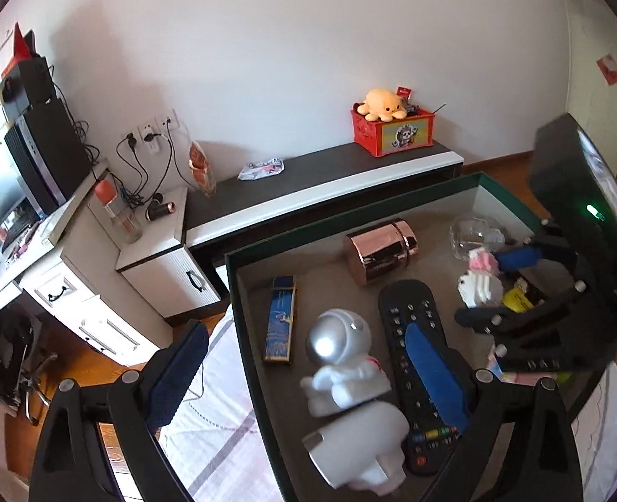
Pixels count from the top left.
Of the low dark shelf at (311, 174) and the rose-gold can at (380, 249), which lies nearer to the camera? Return JSON. -> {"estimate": "rose-gold can"}
Give the depth of the black remote at (412, 300) relative to the camera. Answer in centimeters. Return JSON. -> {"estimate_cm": 18.3}
Less than 50 cm from the camera: is that where the spot at pixel (337, 115) is? Return JSON. -> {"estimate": false}
Compare the red crate at (392, 130) with the striped bed sheet at (213, 435): which one is closer to the camera? Return JSON. -> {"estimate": "striped bed sheet"}
How much distance separates the camera from the dark green box at (353, 212)? Answer in centimeters. Return JSON. -> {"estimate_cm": 21.1}
How far away does the spot at pixel (225, 378) sit from the point where this was shot? Answer in centimeters. Return JSON. -> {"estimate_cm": 18.1}
How far do you reckon the dark green box at (353, 212) is from the striped bed sheet at (213, 435)? Answer in centimeters. Return JSON. -> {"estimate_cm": 21.0}
Range to the spot at pixel (420, 438)? Answer in centimeters. Return JSON. -> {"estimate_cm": 11.8}
